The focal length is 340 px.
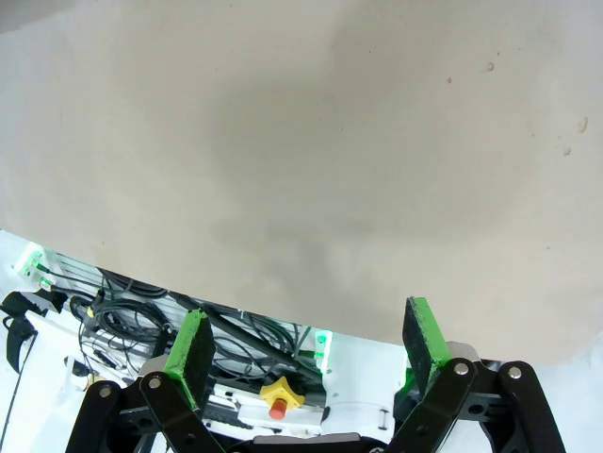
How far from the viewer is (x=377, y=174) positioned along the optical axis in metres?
0.218

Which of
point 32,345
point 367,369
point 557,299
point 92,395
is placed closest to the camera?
point 92,395

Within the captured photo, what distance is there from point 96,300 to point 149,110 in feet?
2.075

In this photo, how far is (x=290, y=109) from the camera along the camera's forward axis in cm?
19.8

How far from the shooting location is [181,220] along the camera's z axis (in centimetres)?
28.1

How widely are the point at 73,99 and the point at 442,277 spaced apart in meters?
0.336

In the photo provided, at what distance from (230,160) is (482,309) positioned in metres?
0.261

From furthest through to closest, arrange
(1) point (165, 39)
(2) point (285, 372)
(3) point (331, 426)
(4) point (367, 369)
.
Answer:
(2) point (285, 372) > (4) point (367, 369) > (3) point (331, 426) > (1) point (165, 39)

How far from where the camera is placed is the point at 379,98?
0.183 meters

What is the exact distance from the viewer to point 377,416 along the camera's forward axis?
45.1 cm

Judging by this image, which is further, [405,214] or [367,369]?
[367,369]

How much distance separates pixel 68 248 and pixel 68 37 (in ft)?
0.889

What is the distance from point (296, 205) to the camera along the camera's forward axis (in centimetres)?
24.8

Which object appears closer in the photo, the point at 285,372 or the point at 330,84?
the point at 330,84

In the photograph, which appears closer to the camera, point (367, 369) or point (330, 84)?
point (330, 84)

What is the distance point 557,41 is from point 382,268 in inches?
8.43

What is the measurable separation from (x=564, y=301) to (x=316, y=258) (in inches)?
10.03

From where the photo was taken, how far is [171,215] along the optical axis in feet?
0.920

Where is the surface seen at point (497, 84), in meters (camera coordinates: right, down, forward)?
(0.111, -0.086, 0.159)

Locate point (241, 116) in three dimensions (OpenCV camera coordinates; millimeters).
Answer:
(-39, -76, 206)

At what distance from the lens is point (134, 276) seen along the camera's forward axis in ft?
1.182

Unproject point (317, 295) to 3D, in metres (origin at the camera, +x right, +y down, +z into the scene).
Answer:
(0.014, 0.056, 0.318)

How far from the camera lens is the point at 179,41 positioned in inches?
6.90
